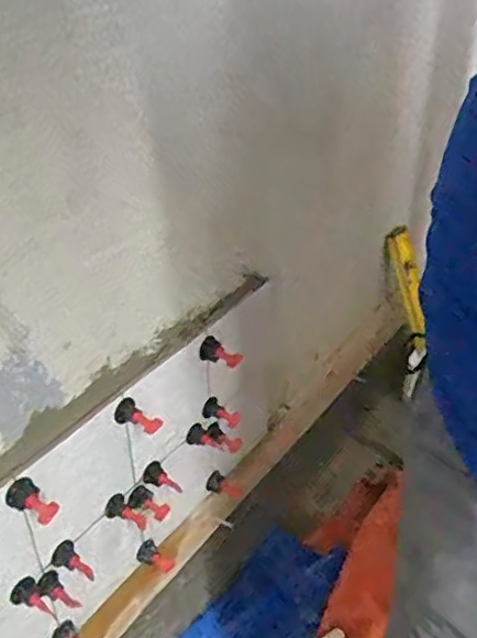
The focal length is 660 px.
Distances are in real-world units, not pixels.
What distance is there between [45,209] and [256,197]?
376 mm

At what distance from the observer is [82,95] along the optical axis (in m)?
0.581

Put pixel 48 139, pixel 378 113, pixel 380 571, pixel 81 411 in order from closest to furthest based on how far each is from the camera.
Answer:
1. pixel 48 139
2. pixel 81 411
3. pixel 378 113
4. pixel 380 571

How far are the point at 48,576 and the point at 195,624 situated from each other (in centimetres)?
55.5

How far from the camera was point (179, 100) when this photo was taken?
27.74 inches

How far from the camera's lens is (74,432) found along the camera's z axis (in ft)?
2.271

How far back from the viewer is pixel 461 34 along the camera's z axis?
1262 millimetres

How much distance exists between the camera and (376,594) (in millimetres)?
1273

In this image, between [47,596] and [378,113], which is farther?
[378,113]

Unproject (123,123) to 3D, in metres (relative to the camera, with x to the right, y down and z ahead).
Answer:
(-0.109, -0.185, 0.638)

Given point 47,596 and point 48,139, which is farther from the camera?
point 47,596

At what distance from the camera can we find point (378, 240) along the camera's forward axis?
132.5 centimetres

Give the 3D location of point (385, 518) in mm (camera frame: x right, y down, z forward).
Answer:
(305, 414, 1362)

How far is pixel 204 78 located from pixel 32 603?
600mm

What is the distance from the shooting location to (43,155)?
56.9cm

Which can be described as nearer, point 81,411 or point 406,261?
point 81,411

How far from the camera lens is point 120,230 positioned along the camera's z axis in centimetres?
68.9

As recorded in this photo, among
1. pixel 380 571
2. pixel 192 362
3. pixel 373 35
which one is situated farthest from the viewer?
pixel 380 571

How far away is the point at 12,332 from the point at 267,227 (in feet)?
1.475

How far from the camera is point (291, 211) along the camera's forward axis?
1001 mm

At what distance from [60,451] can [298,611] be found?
81.4 centimetres

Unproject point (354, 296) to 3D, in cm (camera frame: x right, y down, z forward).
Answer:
(22.8, -4.4, 131.1)

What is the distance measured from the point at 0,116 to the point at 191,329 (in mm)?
382
